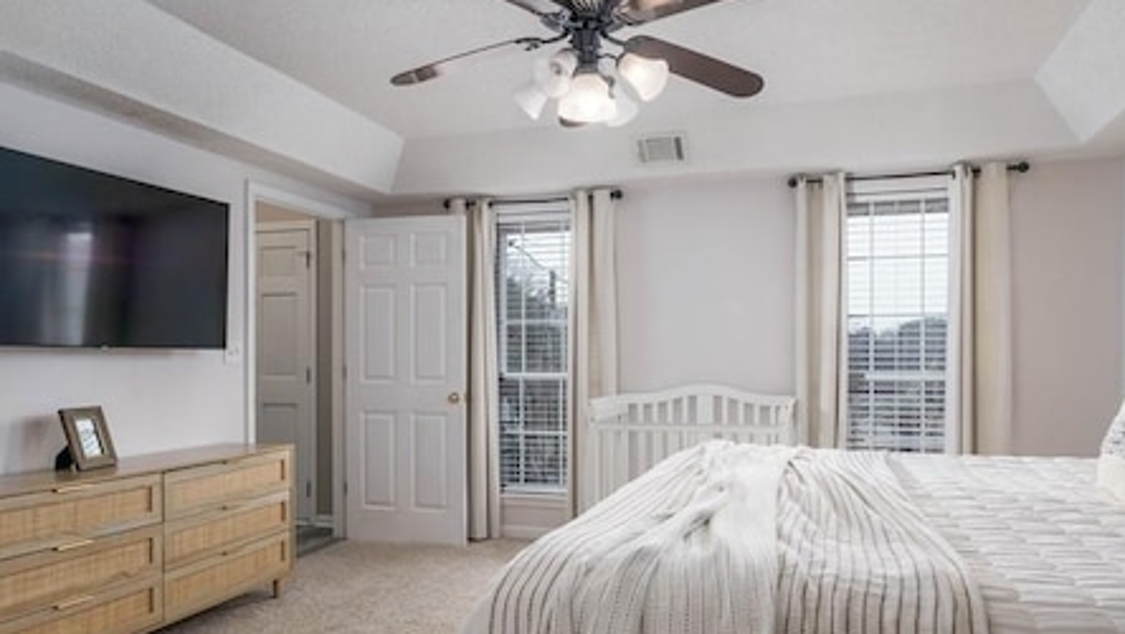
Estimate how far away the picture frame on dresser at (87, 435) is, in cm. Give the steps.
Edges: (82, 407), (93, 471)
True size ≈ 26.6 cm
Apparent size = √((93 − 82)² + (471 − 407)²) = 65 px
Focal length ≈ 730 px
Depth = focal length × true size / apparent size = 730 × 26.6 / 65 = 298.7 cm
